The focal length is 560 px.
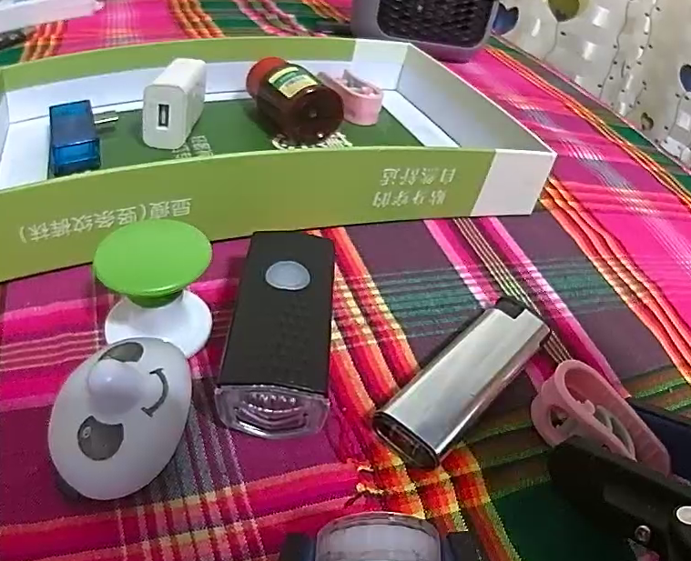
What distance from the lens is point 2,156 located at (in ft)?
0.760

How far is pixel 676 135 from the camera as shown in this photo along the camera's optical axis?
877 mm

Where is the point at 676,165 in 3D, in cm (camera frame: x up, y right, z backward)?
(10.6, 26.2, -39.3)

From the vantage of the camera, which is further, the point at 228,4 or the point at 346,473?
the point at 228,4

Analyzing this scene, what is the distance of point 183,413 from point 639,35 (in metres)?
0.967

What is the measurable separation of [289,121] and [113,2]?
1.257 feet

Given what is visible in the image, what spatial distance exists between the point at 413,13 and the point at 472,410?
35.4 cm

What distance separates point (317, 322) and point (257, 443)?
36mm

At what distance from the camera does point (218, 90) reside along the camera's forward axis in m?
0.304

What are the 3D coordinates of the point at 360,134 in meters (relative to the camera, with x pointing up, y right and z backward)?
(0.078, 0.007, -0.289)

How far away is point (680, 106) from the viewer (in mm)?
839

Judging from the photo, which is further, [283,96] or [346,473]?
[283,96]

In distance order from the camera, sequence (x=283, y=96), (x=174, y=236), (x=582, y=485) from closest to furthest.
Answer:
(x=582, y=485), (x=174, y=236), (x=283, y=96)

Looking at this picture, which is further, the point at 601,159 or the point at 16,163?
the point at 601,159

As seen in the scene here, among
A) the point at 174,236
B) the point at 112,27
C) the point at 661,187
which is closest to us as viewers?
the point at 174,236

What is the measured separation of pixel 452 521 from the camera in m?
0.131

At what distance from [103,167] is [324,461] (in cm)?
16.8

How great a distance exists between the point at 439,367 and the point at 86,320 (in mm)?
110

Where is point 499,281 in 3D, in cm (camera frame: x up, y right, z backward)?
(0.1, 6.0, -21.5)

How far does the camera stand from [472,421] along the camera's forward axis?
149 millimetres

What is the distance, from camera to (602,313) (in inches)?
8.40

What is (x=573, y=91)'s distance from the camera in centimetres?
48.2

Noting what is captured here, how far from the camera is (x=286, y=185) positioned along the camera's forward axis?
196 millimetres
